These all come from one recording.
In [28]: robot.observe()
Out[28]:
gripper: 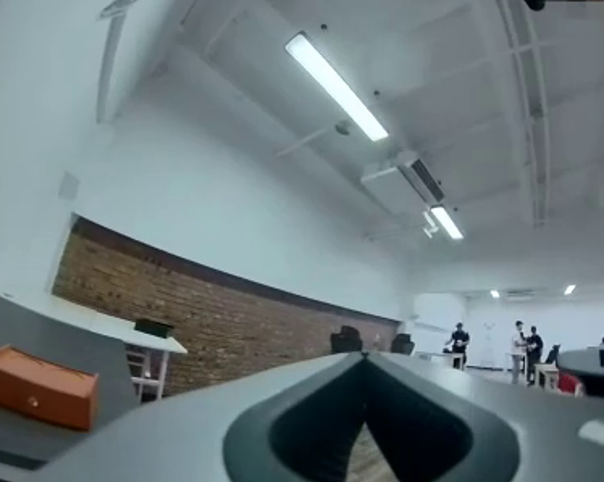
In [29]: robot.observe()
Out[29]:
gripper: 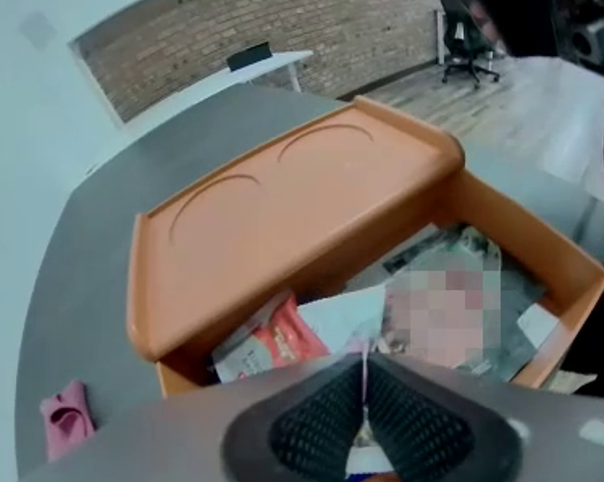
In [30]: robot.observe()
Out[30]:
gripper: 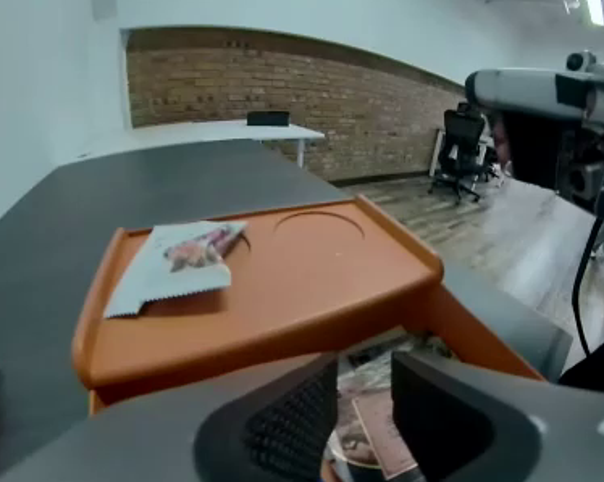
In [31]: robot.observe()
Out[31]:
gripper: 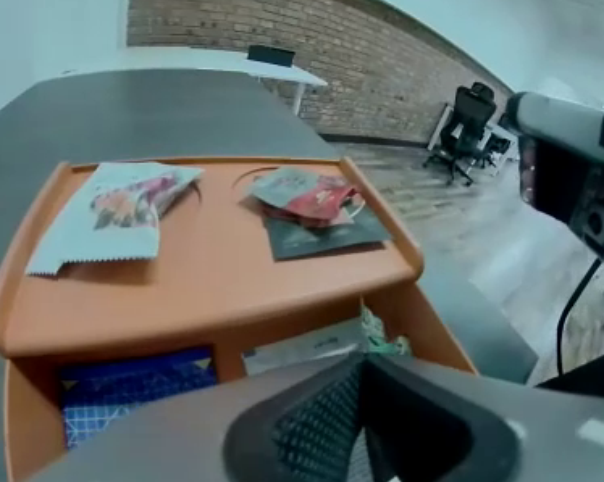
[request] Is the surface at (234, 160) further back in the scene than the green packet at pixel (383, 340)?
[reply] Yep.
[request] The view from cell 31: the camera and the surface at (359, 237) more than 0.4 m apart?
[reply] Nope.
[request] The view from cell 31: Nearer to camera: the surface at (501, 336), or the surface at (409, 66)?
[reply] The surface at (501, 336) is closest.
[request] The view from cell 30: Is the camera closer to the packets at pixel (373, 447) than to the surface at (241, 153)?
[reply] Yep.
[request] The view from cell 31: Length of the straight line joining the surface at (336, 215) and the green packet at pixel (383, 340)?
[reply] My estimate is 0.10 m.
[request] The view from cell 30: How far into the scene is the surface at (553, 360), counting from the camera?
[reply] Approximately 0.14 m.
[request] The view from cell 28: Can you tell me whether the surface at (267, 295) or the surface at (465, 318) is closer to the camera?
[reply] That's the surface at (267, 295).
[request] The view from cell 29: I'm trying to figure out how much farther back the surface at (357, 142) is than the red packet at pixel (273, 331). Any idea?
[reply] Around 0.04 m deeper.
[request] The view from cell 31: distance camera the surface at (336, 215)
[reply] 0.15 m from the camera.
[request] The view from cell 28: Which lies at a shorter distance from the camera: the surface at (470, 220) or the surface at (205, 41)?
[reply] The surface at (205, 41) is closer.
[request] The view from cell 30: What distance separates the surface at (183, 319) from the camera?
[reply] The camera is 0.13 m from the surface at (183, 319).
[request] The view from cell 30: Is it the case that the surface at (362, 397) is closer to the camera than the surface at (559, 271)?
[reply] Yep.
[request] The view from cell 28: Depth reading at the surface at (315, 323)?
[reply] 3.03 m or so.
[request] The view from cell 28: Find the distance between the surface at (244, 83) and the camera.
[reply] That's 2.16 m.
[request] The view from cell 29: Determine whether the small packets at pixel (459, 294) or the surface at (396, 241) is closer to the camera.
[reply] The small packets at pixel (459, 294) is nearer the lens.
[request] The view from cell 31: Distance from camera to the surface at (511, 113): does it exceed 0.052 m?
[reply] Yep.
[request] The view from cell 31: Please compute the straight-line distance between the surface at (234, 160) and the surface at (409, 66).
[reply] That's roughly 2.49 m.
